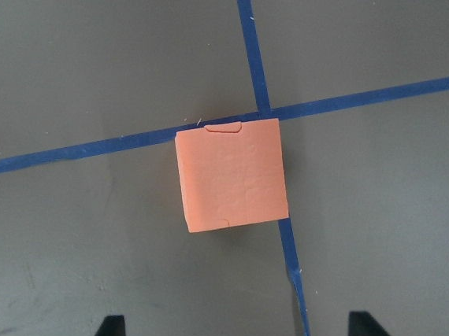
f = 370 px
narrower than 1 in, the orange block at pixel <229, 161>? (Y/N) N
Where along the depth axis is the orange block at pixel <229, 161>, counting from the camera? 212 mm
